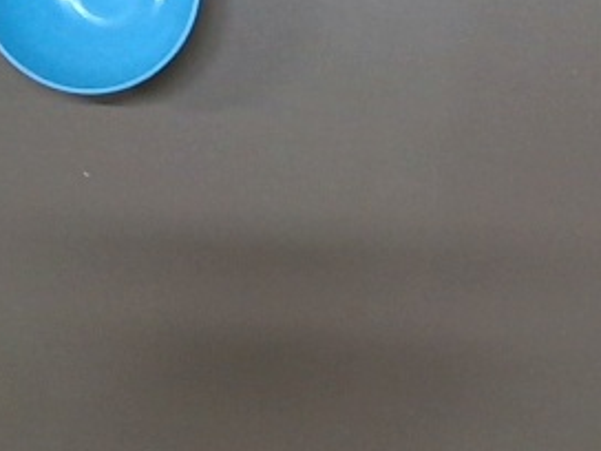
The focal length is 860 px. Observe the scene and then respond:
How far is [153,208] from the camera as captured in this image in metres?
0.578

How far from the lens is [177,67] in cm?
55.9

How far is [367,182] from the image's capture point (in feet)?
1.866

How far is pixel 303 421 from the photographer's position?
1.974 ft

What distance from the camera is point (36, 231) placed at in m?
0.584

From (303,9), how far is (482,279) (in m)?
0.216

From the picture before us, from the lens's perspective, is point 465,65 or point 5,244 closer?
point 465,65

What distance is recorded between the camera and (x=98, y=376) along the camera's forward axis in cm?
60.2

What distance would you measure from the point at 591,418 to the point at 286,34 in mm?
336

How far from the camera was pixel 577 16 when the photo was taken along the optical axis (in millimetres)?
543

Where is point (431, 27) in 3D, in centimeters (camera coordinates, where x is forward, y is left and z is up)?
(54.8, -8.6, 12.9)

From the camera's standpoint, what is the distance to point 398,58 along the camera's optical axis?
552 millimetres

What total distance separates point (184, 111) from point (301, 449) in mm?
246

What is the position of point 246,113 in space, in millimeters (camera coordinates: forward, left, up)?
(564, 35, 74)

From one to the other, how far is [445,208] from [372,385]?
0.132 metres

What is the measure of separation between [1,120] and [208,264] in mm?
167

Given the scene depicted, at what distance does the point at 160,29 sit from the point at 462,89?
0.199 m

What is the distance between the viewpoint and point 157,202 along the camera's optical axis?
0.577 meters

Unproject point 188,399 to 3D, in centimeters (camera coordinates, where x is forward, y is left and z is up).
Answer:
(60.2, 7.6, -11.8)
